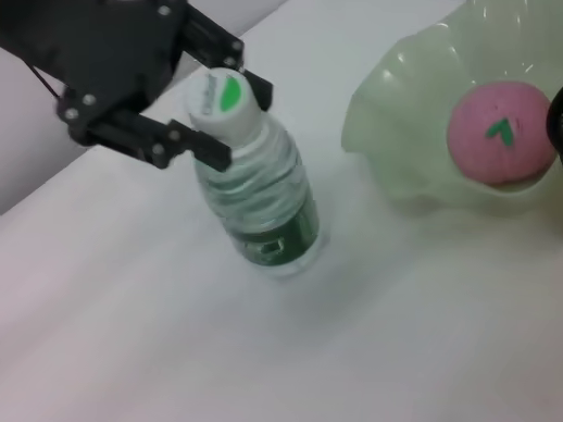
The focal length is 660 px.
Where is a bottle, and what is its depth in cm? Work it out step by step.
Location: (262, 200)
Edge pixels: (202, 187), (298, 153)
Size in pixels = sqrt((298 - 202)^2 + (187 - 153)^2) = 102 px
True size ≈ 6.0 cm
Depth = focal length * true size / size in pixels = 660 * 6.0 / 102 = 38.8 cm
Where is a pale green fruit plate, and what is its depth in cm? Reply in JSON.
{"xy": [535, 35], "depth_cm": 48.7}
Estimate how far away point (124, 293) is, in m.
0.53
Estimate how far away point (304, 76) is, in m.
0.68
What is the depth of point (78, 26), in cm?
32.3
